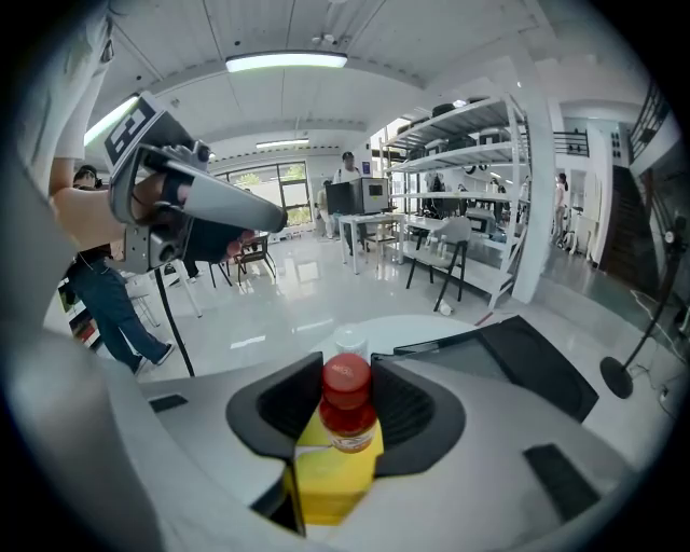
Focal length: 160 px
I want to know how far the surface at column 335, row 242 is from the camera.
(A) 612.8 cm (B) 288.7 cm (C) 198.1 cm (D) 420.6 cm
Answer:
D
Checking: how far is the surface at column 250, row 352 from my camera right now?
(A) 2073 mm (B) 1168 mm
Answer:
B
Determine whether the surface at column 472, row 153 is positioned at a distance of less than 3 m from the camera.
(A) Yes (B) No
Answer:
A
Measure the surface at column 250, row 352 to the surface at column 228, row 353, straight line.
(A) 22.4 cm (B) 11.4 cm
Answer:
A
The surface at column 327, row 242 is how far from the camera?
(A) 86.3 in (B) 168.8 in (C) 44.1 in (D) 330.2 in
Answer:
B
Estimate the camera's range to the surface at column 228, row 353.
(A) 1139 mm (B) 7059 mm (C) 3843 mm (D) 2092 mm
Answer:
A
